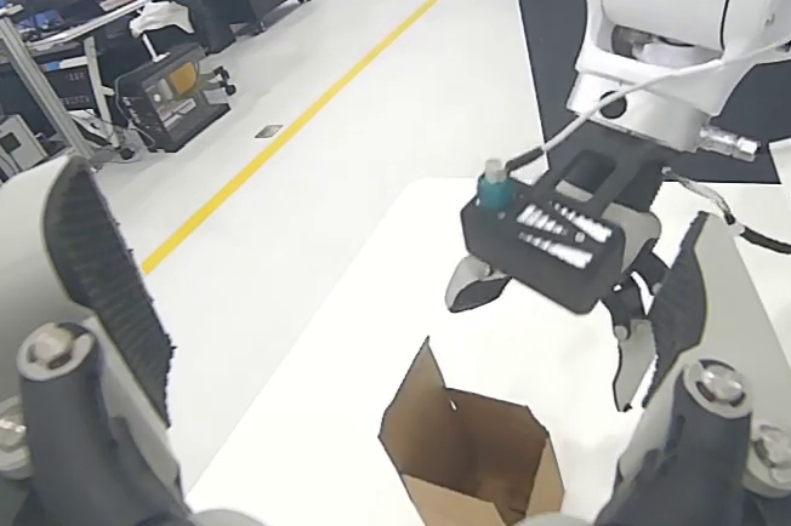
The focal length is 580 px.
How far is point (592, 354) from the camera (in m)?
0.56
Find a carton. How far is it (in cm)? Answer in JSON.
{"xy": [478, 468], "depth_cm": 48.9}
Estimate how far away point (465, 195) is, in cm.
84.4
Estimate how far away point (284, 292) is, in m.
1.86
